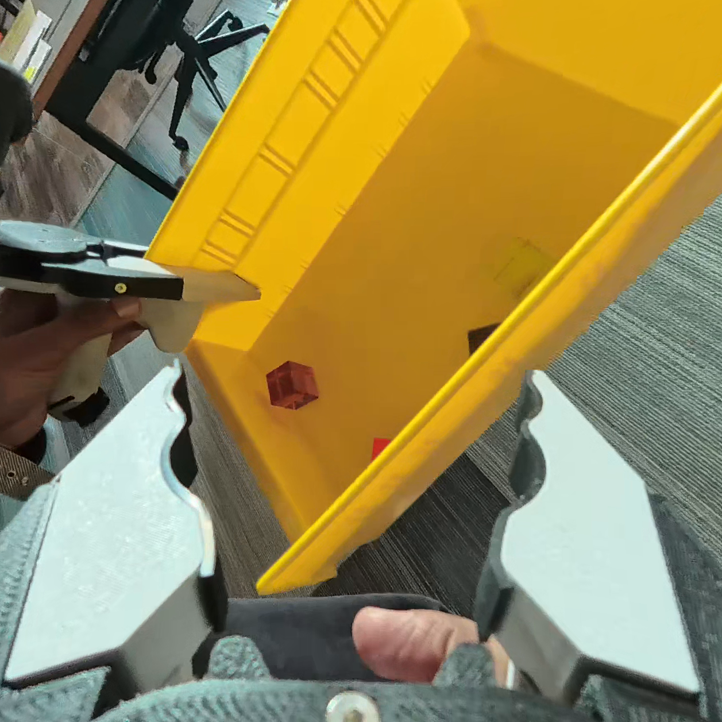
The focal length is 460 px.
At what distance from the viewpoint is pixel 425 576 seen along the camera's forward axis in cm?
104.0

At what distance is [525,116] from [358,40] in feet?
0.348

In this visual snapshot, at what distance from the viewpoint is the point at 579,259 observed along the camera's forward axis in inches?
6.02

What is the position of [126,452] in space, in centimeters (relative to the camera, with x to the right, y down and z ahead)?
(-4.7, 1.9, 9.2)

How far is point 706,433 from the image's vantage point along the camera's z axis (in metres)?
0.857

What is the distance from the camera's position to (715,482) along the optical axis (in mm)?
823

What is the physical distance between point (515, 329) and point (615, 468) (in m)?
0.074

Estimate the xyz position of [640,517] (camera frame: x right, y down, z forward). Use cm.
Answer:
(4.8, 2.7, 7.8)

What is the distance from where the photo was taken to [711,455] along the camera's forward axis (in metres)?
0.840

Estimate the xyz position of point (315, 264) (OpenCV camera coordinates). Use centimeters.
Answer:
(-3.3, -6.8, 34.7)

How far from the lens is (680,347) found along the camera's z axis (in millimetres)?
929

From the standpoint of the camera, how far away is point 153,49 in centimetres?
193.0

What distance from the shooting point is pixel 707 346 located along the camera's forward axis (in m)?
0.905

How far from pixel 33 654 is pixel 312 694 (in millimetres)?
37

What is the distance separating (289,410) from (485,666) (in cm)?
27.9

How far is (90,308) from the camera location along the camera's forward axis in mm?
276
